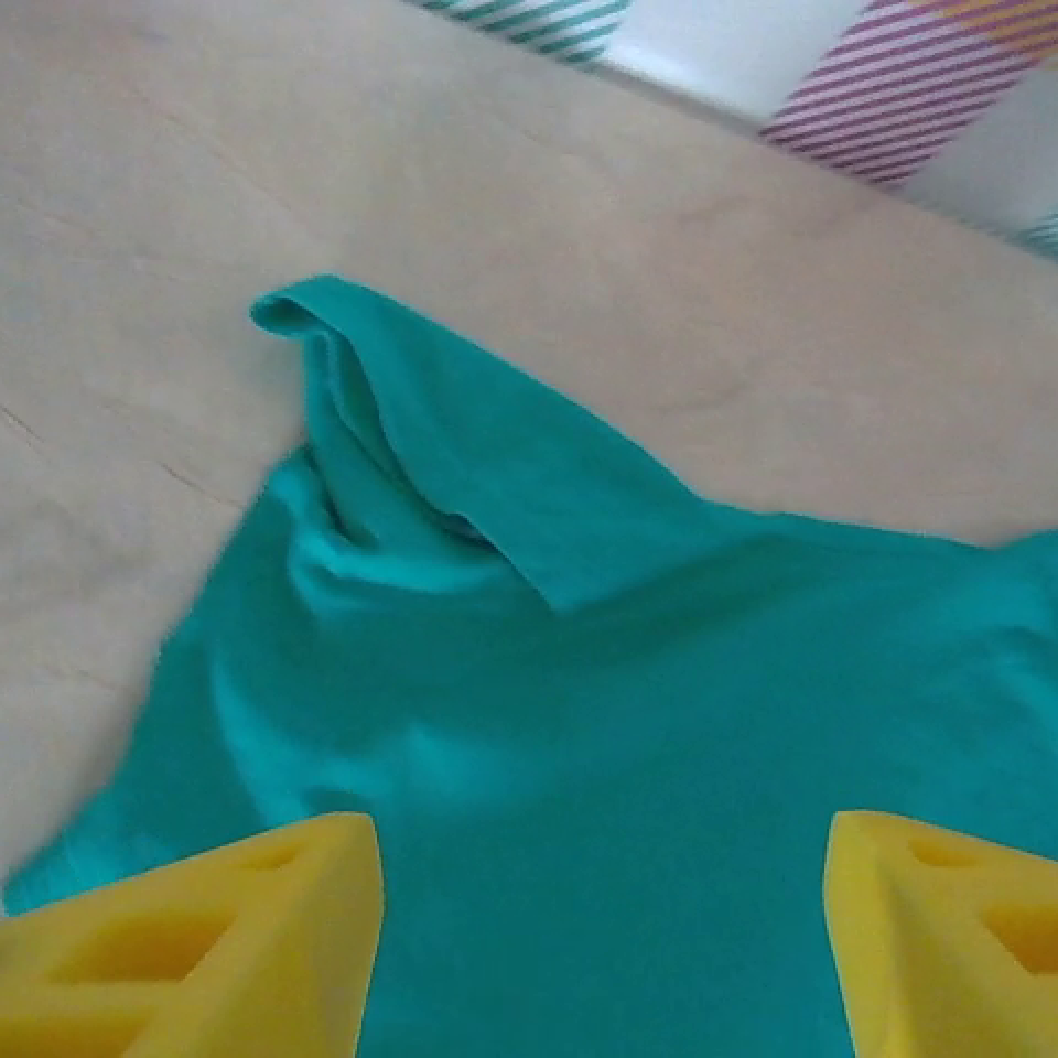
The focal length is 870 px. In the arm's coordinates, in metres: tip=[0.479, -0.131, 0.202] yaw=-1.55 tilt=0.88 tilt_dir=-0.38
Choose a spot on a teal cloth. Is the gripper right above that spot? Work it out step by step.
Teal cloth: pixel (600, 693)
Spot straight below the gripper: (331, 845)
Gap right in the image ≈ 0.084 m
Gap up in the image ≈ 0.048 m
Image right, in the arm's axes = (cos(yaw), sin(yaw)) = (cos(-1.55), sin(-1.55)) = (0.021, -1.000)
Image up, in the arm's axes = (-sin(yaw), cos(yaw)) = (1.000, 0.021)
Move = gap right * image right + gap up * image up = 0.084 * (0.021, -1.000) + 0.048 * (1.000, 0.021) = (0.050, -0.083) m
Target = tip + move = (0.479, -0.131) + (0.050, -0.083) = (0.529, -0.214) m
Distance to move = sqrt(0.050^2 + (-0.083)^2) = 0.097 m
Lined up (within 0.02 m)? 0.097 >= 0.02, so no
